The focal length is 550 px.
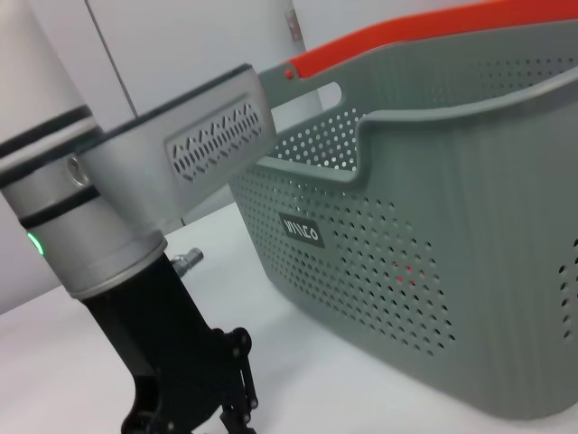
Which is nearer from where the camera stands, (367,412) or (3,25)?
(3,25)

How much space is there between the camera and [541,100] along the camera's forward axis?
0.222 metres

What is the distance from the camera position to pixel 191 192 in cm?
26.4

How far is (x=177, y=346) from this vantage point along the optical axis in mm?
292

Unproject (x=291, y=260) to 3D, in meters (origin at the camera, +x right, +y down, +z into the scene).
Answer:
(-0.003, 0.033, 0.446)

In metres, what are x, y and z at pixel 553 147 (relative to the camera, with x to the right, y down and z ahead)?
(0.111, -0.031, 0.238)

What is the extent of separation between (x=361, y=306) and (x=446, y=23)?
0.296 meters

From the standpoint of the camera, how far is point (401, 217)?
0.290 m

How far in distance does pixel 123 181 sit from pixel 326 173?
12.2cm

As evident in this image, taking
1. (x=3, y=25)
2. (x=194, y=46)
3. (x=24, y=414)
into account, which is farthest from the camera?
(x=194, y=46)

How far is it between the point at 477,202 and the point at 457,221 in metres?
0.015

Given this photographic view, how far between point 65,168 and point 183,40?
1.835ft

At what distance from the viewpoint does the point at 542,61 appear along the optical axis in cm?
45.3

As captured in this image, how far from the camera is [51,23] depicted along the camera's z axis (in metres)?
0.698

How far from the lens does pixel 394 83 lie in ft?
1.907

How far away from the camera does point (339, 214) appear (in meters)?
0.337

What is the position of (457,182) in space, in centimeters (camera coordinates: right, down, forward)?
(7.4, -1.7, 24.9)

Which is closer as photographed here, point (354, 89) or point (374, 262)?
point (374, 262)

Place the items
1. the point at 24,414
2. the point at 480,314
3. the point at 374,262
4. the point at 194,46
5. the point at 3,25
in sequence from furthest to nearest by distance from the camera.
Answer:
1. the point at 194,46
2. the point at 24,414
3. the point at 374,262
4. the point at 480,314
5. the point at 3,25

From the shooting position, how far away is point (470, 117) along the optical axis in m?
0.226

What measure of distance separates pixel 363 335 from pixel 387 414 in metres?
0.059

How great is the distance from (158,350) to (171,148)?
10.6cm

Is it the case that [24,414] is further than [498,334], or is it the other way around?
[24,414]
